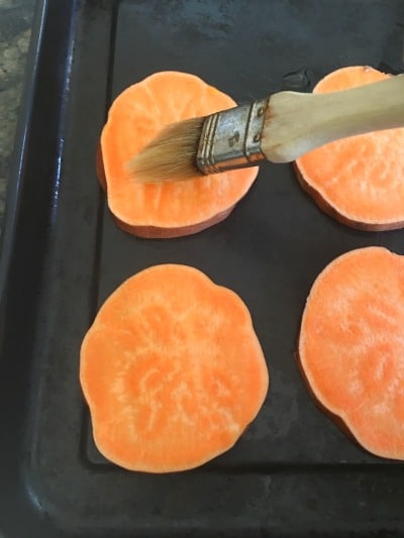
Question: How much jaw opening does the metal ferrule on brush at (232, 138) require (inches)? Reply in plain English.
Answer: Probably around 1.0 in.

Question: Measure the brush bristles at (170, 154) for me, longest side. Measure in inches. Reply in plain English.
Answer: I'd guess 1.4 in.

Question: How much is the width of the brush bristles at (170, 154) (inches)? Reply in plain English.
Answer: It's about 0.8 in across.

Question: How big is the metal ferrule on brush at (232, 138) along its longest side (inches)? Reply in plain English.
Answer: It measures roughly 1.4 in.

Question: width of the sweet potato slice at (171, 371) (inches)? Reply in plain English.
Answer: roughly 2.9 in

